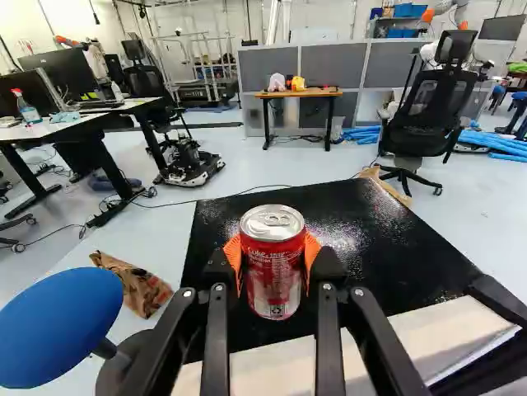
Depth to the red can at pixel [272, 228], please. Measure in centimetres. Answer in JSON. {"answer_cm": 16.6}
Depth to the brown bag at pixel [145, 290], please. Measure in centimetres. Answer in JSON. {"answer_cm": 96.2}
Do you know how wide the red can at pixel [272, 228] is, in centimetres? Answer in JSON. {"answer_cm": 4.6}
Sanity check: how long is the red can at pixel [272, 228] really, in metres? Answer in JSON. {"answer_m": 0.118}
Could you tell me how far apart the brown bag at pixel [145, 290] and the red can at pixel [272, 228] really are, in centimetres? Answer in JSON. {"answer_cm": 108.6}
